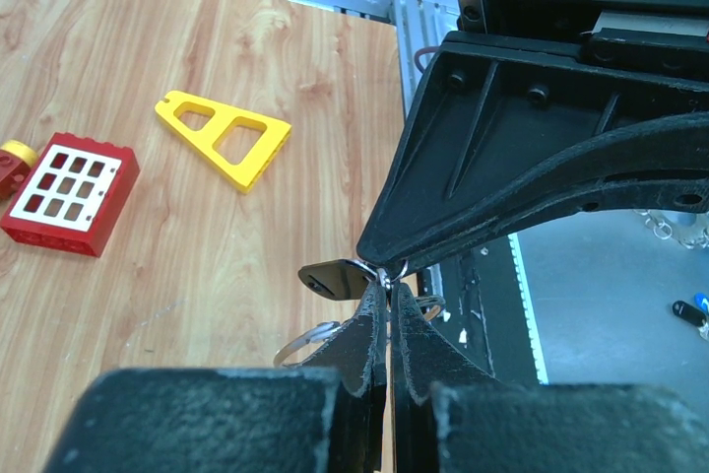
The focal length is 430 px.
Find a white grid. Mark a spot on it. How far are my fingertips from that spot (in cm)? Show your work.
Where the fingertips would meet: at (389, 290), depth: about 14.9 cm
White grid: at (77, 222), depth: about 34.1 cm
Ahead = object depth - fingertip depth = 34.1 - 14.9 = 19.2 cm
Right of the fingertips: about -25.5 cm
Down from the fingertips: about -3.2 cm
Total distance = sqrt(ahead^2 + right^2 + down^2) = sqrt(19.2^2 + (-25.5)^2 + (-3.2)^2) = 32.1 cm
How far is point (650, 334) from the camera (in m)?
0.517
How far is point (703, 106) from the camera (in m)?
0.115
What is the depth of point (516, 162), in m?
0.139
